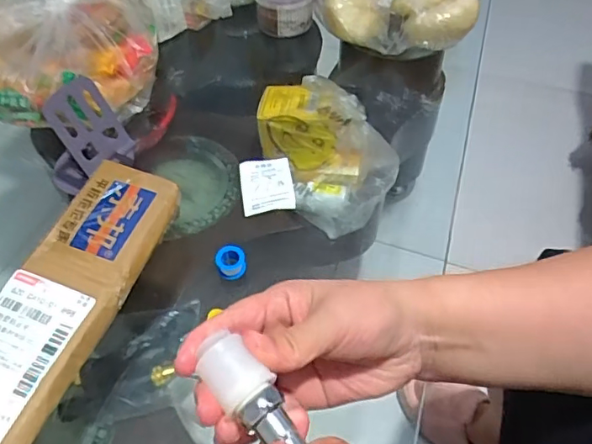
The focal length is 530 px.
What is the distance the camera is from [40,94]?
0.523 m

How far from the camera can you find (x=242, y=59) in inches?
28.81

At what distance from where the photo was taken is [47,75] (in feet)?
1.759

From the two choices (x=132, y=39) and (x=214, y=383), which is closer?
(x=214, y=383)

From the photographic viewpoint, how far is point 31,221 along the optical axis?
1051 millimetres

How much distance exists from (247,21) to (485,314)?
1.835ft

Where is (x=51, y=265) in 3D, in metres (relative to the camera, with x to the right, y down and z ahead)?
(-0.189, 0.033, 0.407)

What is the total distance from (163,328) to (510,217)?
1184 millimetres

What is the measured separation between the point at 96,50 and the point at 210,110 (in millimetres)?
278

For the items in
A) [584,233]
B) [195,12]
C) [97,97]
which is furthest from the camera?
[584,233]

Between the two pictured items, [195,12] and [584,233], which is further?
[584,233]

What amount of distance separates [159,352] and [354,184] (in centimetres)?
31.1

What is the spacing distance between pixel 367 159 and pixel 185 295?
29.6 cm

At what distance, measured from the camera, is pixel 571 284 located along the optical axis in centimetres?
32.7

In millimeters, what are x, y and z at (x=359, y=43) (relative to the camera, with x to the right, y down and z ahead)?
(77, -218, 637)

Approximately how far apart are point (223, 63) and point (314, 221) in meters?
0.262

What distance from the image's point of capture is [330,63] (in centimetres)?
93.9

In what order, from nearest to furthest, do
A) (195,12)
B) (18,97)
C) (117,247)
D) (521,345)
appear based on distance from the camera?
(521,345) → (117,247) → (18,97) → (195,12)

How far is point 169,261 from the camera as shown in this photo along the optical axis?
671mm

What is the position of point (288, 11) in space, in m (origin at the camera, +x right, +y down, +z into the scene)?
(-0.010, -0.260, 0.634)

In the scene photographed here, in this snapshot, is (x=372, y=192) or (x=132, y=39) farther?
(x=372, y=192)

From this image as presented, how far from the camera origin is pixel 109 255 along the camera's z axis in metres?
0.416

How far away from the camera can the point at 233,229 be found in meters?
0.714
